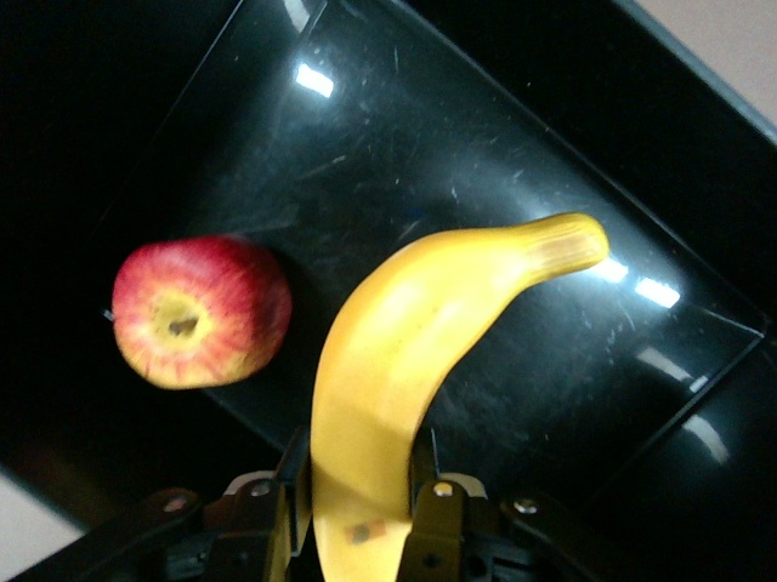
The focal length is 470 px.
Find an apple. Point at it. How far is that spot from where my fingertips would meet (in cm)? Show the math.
Where the fingertips would meet: at (362, 473), depth ≈ 16.4 cm
Apple: at (200, 308), depth ≈ 18.2 cm
Forward = object depth - fingertip depth = 18.2 - 16.4 = 1.8 cm
Right of the fingertips ≈ -6.4 cm
Down from the fingertips ≈ -5.7 cm
Distance = √(forward² + right² + down²) = √(1.8² + (-6.4)² + (-5.7)²) = 8.8 cm
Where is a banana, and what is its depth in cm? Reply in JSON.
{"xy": [427, 303], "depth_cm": 12.9}
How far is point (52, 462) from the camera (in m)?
0.180
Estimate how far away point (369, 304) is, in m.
0.130
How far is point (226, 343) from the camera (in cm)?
18.3
